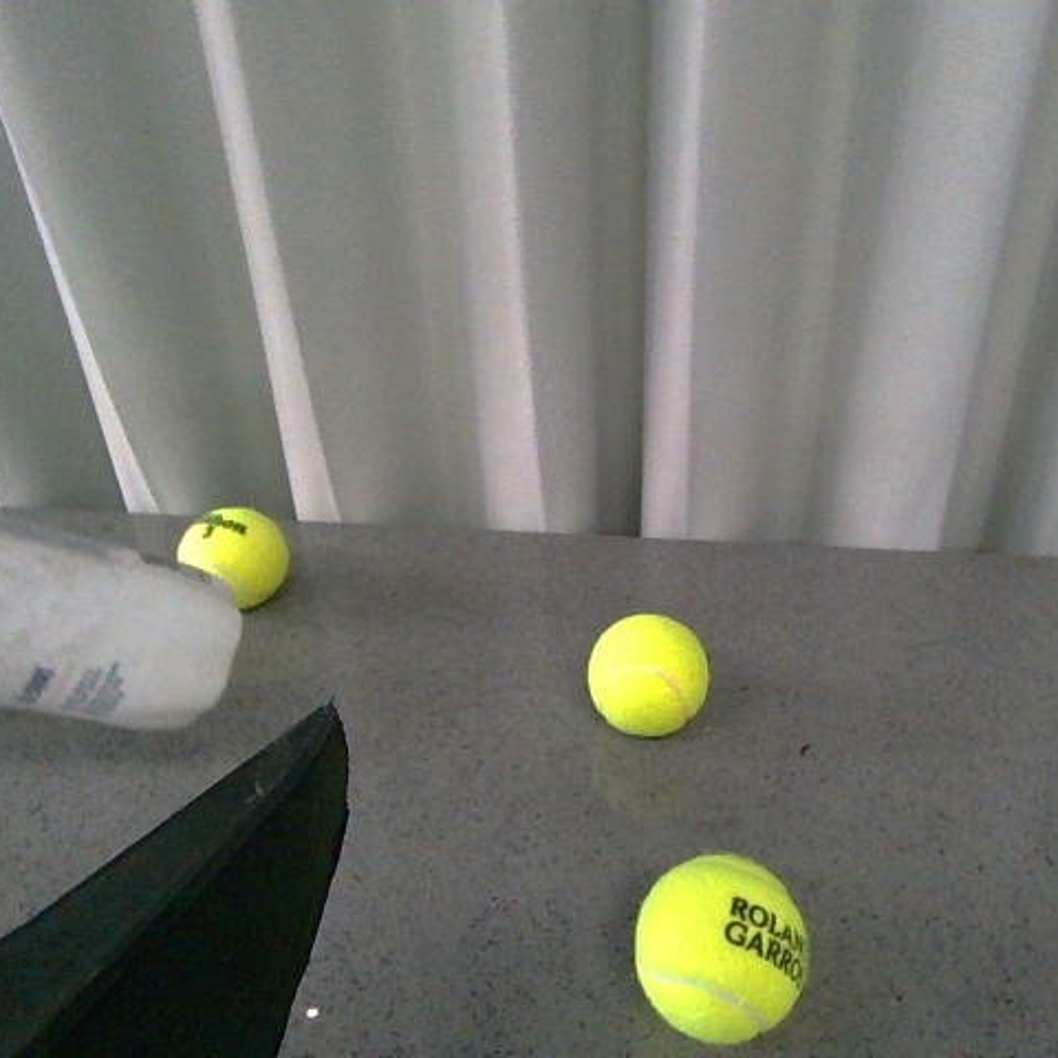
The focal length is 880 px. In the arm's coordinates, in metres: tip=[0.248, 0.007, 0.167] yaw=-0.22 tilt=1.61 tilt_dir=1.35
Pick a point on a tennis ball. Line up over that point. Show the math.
Tennis ball: at (721, 935)
Spot straight below the gripper: below the image
Gap right in the image ≈ 0.021 m
Gap up in the image ≈ 0.138 m
Image right, in the arm's axes = (cos(yaw), sin(yaw)) = (cos(-0.22), sin(-0.22)) = (0.976, -0.218)
Image up, in the arm's axes = (-sin(yaw), cos(yaw)) = (0.218, 0.976)
Move = gap right × image right + gap up × image up = 0.021 × (0.976, -0.218) + 0.138 × (0.218, 0.976) = (0.051, 0.130) m
Goal = tip + move = (0.248, 0.007) + (0.051, 0.130) = (0.299, 0.137) m
Length of the move = √(0.051² + 0.130²) = 0.140 m
Lined up to begin with (within 0.02 m)? 0.140 ≥ 0.02, so no
